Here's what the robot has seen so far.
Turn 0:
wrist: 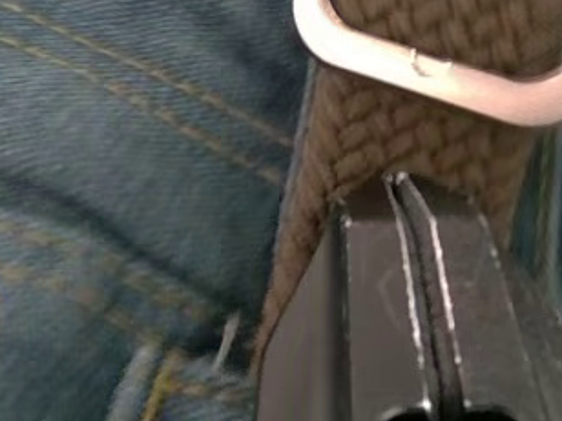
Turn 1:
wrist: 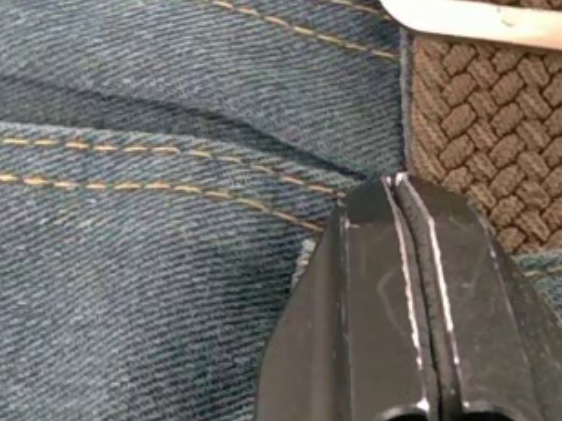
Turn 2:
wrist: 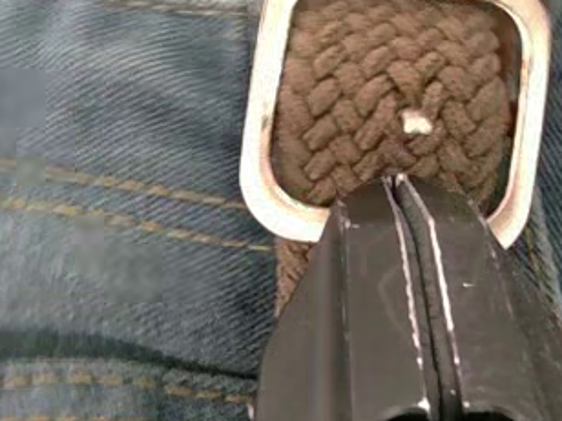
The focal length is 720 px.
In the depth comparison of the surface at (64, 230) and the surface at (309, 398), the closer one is the surface at (309, 398).
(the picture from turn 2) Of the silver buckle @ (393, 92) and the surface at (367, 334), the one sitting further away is the silver buckle @ (393, 92).
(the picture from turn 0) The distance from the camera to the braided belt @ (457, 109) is 9cm.
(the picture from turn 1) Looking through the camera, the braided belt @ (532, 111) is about 9cm away.
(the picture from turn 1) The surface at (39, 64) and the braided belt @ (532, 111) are 7cm apart.
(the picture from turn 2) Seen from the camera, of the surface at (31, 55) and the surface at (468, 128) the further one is the surface at (31, 55).
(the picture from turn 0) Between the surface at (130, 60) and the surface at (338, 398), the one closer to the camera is the surface at (338, 398).
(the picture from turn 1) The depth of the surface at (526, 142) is 9cm.
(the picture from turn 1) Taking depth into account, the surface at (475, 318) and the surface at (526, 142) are 4cm apart.
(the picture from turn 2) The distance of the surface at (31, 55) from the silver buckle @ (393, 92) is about 6cm.
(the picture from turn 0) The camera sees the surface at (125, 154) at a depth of 10cm.
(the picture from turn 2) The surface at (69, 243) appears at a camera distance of 11cm.
